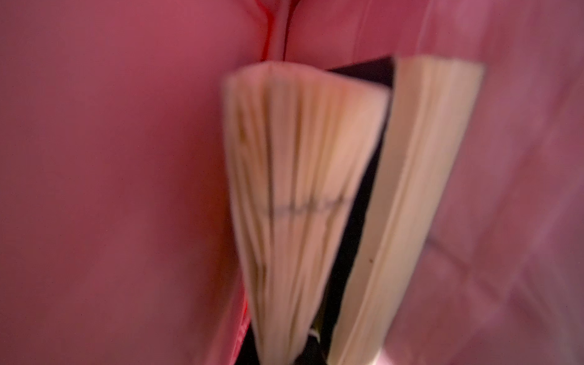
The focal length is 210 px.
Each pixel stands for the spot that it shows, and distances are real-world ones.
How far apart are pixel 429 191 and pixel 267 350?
6.7 cm

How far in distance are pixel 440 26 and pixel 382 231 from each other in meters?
0.060

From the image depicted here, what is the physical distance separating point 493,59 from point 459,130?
1.8cm

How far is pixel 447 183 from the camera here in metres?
0.069

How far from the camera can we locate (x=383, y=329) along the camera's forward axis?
3.66 inches

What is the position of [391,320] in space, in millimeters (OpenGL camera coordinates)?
(43, -57, -93)

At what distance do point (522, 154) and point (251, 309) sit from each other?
0.087 meters

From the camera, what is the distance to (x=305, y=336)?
0.225 feet

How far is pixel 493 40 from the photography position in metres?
0.057

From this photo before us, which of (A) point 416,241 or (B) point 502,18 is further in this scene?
(A) point 416,241

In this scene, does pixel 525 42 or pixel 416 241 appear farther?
pixel 416 241

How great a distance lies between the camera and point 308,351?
0.203 ft

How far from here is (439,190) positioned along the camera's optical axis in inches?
2.69

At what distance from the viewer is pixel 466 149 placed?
0.064 m

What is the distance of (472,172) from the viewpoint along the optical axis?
0.063 metres

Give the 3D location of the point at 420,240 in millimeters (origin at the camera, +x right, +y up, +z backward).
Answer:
(46, -20, -77)

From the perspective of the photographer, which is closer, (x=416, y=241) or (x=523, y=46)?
(x=523, y=46)

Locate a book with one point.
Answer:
(301, 189)
